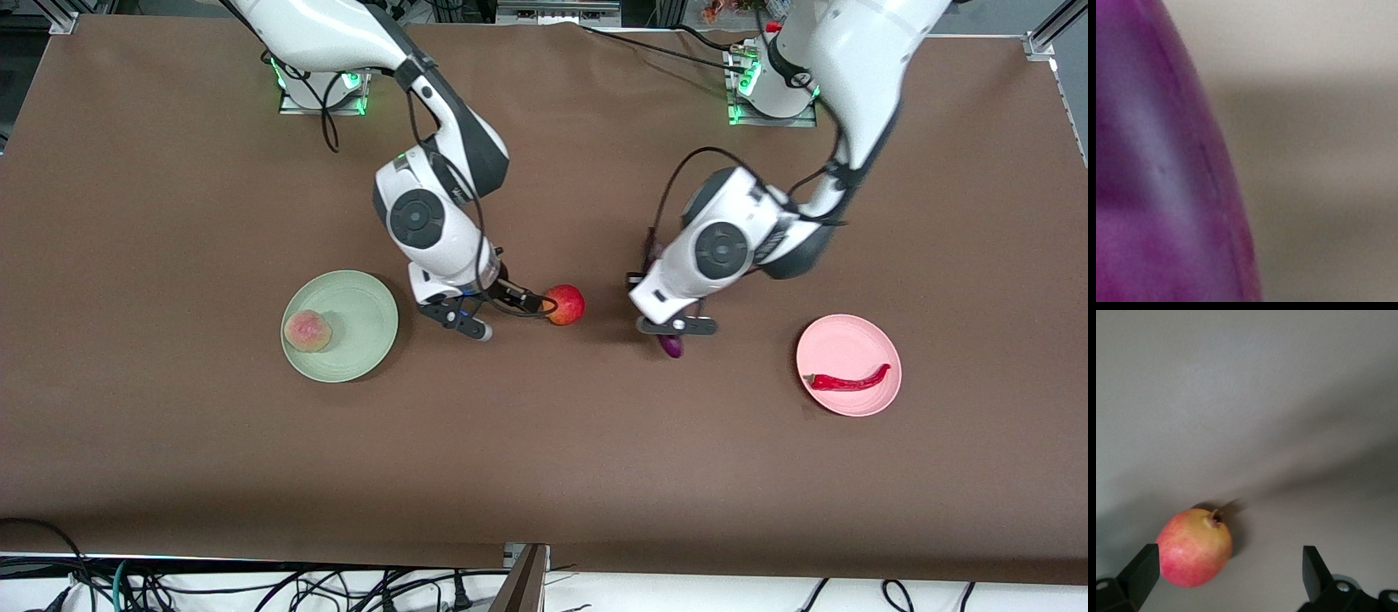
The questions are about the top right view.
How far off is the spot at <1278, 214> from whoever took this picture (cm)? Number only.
23.7
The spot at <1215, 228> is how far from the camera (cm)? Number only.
8.4
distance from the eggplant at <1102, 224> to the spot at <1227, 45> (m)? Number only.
0.151
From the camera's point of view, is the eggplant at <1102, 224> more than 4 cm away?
Yes.
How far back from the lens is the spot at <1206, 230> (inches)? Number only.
3.3
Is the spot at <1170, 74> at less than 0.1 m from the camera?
Yes.
